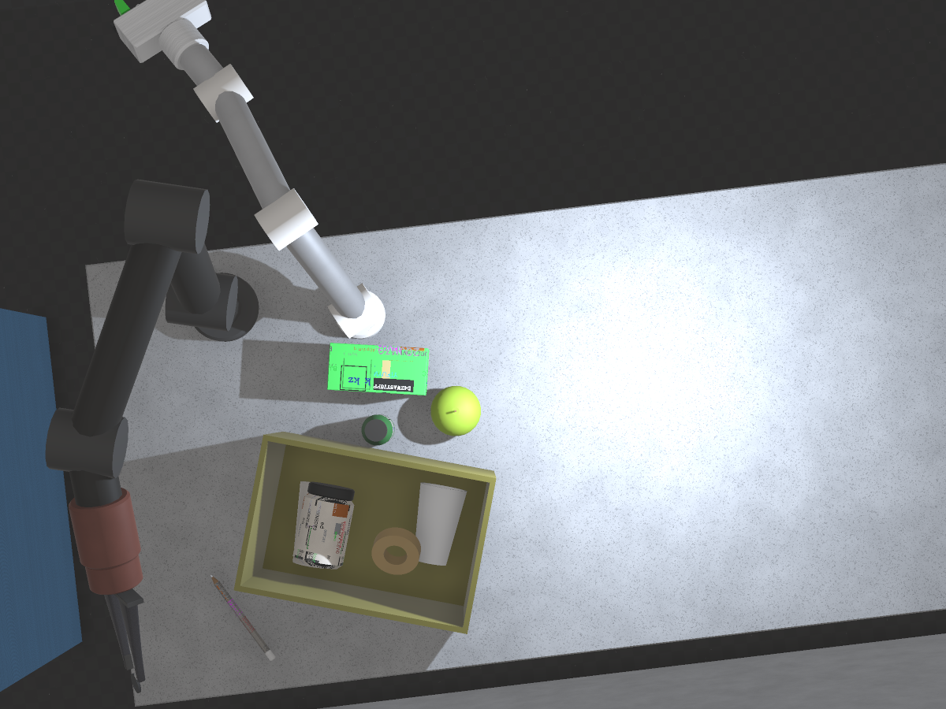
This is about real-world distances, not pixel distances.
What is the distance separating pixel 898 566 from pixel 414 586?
2.221ft

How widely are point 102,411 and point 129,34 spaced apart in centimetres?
51.2

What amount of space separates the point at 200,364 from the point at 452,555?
443mm

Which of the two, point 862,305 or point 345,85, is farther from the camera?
point 345,85

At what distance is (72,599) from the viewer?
3.159 m

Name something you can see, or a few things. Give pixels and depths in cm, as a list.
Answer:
- cup (437, 521): 221.0 cm

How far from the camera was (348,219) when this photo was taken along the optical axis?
3216 mm

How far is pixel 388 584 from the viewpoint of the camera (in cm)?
226.8

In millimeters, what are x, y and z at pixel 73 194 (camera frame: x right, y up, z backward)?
(-790, 318, -3217)

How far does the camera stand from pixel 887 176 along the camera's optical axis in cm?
228.8

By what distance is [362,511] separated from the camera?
2271 mm

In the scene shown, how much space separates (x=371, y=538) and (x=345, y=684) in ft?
3.299

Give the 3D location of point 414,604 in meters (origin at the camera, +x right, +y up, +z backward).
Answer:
(-0.079, -0.336, -2.185)

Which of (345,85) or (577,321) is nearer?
(577,321)

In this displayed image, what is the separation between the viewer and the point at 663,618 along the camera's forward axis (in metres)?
2.269

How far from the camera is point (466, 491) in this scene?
7.343 ft

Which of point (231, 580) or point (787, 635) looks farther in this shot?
point (787, 635)

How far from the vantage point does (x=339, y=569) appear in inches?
89.30
